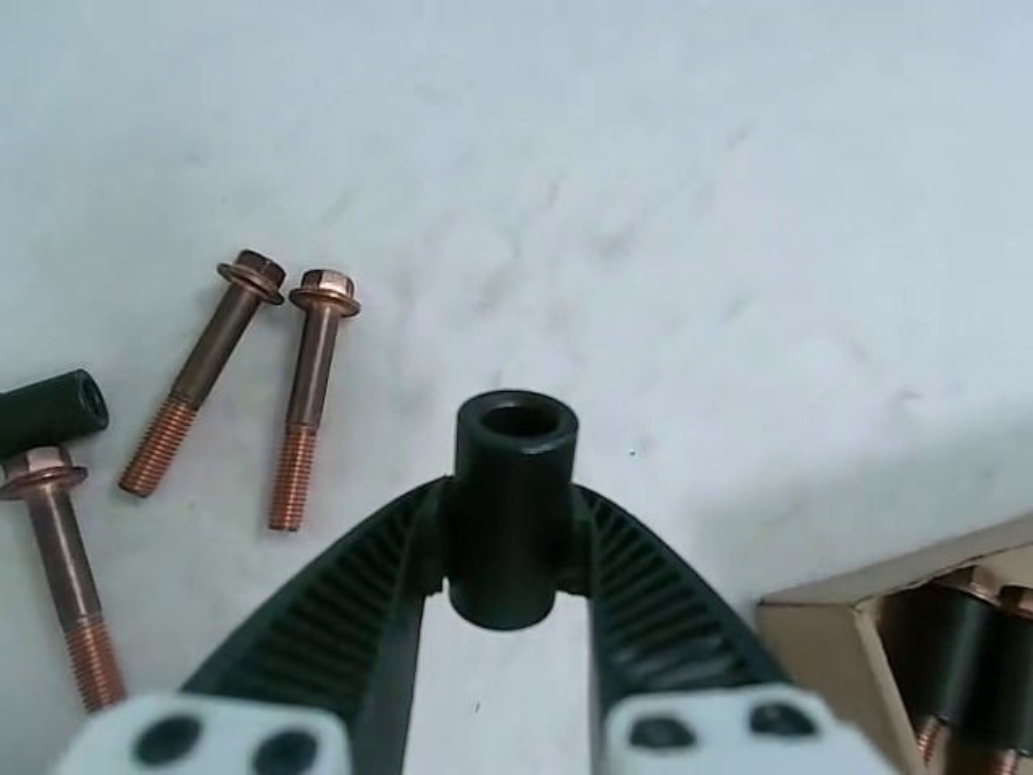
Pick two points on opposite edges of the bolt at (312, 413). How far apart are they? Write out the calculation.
Actual span ≈ 7.2 cm
Edge pixels: (301, 526), (328, 271)
Apparent span = √((328 - 301)² + (526 - 271)²) = 256 px
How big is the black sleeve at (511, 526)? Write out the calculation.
Actual span ≈ 4.2 cm
Edge pixels: (504, 391), (517, 628)
Apparent span = √((517 - 504)² + (628 - 391)²) = 237 px
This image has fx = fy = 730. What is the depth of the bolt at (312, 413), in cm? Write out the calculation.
Depth = focal length × actual span / apparent span = 730 × 7.2 / 256 = 20.5 cm
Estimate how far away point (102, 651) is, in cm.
18.1
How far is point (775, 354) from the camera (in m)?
0.23
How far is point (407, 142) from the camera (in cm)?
23.6
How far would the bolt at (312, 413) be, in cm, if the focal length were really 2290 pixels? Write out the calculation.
Depth = focal length × actual span / apparent span = 2290 × 7.2 / 256 = 64.4 cm
